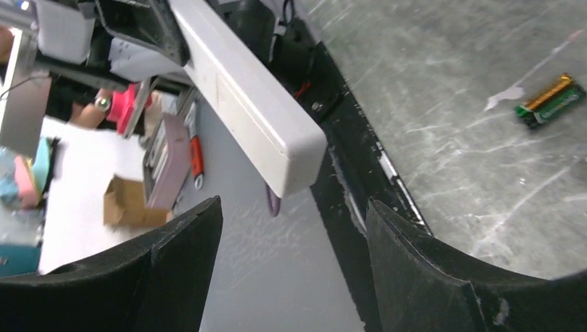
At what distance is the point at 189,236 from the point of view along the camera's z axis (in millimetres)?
110

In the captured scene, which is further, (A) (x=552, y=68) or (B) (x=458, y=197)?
(B) (x=458, y=197)

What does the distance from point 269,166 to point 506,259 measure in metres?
0.224

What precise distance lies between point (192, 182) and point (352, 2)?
518 millimetres

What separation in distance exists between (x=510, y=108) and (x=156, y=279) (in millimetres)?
299

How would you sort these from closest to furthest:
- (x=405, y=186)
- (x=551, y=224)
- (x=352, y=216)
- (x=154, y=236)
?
(x=154, y=236), (x=551, y=224), (x=405, y=186), (x=352, y=216)

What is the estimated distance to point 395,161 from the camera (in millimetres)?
366

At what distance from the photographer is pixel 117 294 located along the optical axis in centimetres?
6.9

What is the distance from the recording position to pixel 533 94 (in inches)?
10.57

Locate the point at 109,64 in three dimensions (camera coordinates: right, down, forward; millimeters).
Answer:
(-254, -141, 484)

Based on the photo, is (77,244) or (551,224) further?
(77,244)

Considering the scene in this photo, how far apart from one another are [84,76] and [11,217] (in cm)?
279.7

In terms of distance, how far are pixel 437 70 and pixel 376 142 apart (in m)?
0.099

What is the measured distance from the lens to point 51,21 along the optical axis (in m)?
0.383

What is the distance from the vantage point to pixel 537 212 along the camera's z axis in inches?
9.99

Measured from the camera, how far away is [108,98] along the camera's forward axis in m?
1.314

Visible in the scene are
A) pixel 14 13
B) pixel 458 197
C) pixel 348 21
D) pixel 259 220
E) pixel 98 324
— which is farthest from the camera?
pixel 14 13

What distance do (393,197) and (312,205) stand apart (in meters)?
0.125

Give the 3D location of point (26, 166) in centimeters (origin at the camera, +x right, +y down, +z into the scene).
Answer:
(-204.2, 0.0, 270.0)

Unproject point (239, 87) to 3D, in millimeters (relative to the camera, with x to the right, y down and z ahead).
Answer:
(-23, -33, 147)

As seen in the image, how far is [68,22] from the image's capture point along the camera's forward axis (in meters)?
0.387

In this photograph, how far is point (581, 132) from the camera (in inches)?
9.44

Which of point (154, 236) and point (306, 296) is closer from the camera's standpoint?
point (154, 236)
